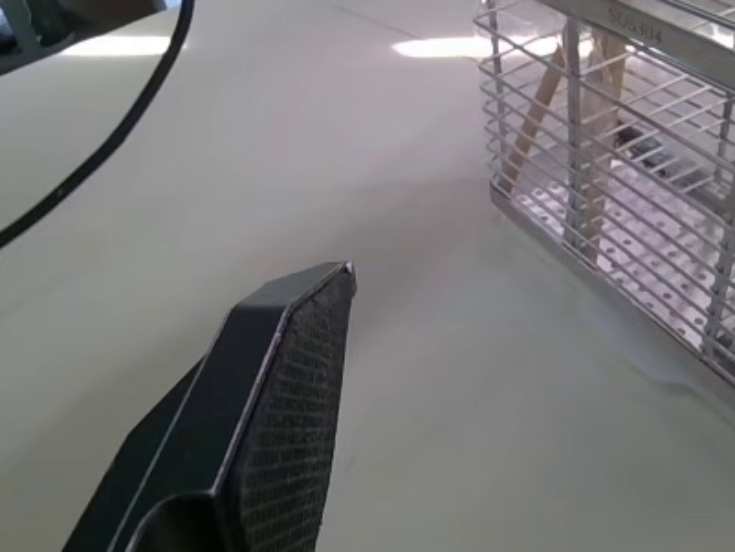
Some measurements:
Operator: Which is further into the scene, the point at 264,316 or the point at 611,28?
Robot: The point at 611,28
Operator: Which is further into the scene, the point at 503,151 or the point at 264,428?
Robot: The point at 503,151
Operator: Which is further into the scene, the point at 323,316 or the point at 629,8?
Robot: The point at 629,8
